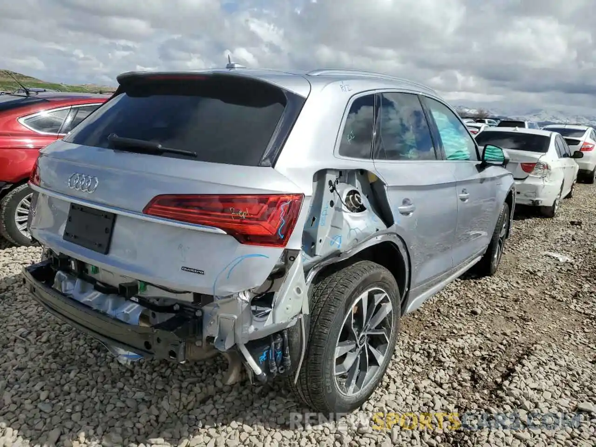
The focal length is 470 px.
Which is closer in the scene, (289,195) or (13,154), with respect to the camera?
(289,195)

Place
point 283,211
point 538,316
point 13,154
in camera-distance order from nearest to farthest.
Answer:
point 283,211, point 538,316, point 13,154

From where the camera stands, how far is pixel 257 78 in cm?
230

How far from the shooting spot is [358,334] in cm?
264

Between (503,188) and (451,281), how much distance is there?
4.38 ft

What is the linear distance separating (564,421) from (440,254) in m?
1.27

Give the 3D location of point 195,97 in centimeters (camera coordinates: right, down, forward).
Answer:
(-52, -64, 237)

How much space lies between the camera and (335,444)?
2.48m

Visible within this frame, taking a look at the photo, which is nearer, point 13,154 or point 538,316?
point 538,316

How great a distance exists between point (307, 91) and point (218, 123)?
48 cm

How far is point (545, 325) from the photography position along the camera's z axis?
4020 millimetres

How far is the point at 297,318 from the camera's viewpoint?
212 cm

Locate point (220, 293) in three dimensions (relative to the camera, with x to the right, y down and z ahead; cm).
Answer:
(-32, 29, 191)

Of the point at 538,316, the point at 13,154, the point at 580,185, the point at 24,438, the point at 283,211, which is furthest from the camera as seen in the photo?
the point at 580,185

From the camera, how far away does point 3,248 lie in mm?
5094

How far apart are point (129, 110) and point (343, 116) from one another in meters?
1.17

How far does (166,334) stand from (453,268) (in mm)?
2606

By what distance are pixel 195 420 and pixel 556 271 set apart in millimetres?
4644

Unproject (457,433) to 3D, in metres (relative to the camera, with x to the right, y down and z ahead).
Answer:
(0.90, 1.19, 2.62)

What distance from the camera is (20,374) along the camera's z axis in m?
2.90

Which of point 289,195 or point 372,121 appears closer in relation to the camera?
point 289,195

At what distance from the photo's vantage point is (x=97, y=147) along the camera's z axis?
2402 mm

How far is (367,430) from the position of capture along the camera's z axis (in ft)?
8.52
